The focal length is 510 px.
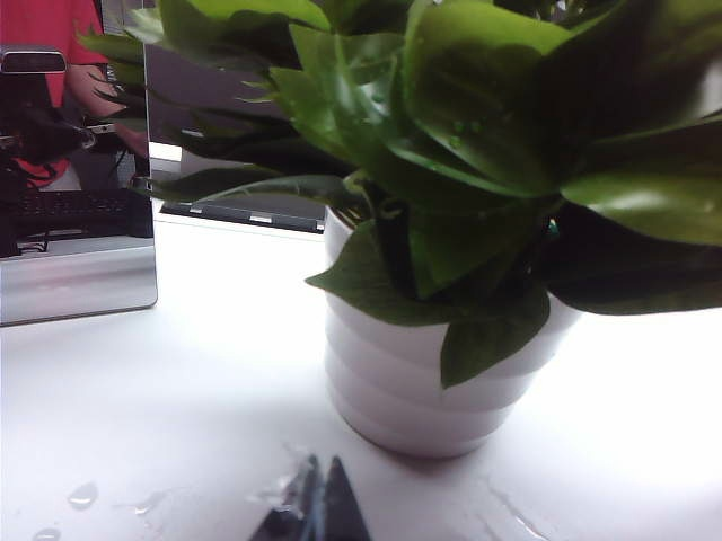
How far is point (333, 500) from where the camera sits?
3.25 inches

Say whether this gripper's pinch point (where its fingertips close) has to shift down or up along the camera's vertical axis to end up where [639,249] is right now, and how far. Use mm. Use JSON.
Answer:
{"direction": "up", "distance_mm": 45}

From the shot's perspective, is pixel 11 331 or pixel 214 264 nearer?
pixel 11 331

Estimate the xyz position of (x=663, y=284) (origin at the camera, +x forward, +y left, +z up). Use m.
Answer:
(0.166, -0.095, -0.004)

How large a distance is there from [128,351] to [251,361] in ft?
0.256

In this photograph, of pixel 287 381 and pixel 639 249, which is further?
pixel 287 381

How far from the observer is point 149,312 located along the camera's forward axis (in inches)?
14.62

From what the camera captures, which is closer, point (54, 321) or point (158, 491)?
point (158, 491)

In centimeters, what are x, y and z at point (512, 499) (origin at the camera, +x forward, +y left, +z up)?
(28.6, -7.9, -12.7)

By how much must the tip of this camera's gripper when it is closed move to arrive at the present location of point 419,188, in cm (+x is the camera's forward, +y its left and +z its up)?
(6.4, -2.4, 6.4)

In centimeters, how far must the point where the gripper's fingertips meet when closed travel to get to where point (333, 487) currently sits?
18.9

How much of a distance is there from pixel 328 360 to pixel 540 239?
163mm

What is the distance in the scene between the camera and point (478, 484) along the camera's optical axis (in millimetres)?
291

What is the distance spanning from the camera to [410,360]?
24.8 cm

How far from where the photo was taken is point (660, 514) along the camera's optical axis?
294 millimetres

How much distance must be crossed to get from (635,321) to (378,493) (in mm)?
333

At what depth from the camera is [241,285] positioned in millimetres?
421

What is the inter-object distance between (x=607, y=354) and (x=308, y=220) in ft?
1.035

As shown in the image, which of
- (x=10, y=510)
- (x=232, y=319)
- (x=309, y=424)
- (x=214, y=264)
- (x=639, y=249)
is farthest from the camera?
(x=214, y=264)

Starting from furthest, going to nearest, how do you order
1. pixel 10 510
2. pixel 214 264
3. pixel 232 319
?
pixel 214 264 > pixel 232 319 > pixel 10 510

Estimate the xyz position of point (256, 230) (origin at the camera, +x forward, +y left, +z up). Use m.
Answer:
(0.509, 0.113, 0.041)

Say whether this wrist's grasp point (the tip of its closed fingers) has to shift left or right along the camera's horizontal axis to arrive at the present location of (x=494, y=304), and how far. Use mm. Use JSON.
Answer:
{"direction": "right", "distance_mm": 56}

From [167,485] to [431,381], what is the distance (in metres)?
0.141

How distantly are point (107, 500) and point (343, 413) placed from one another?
13.1cm

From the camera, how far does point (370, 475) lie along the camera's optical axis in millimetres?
282

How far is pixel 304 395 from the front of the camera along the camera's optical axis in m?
0.327

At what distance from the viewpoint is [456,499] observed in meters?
0.279
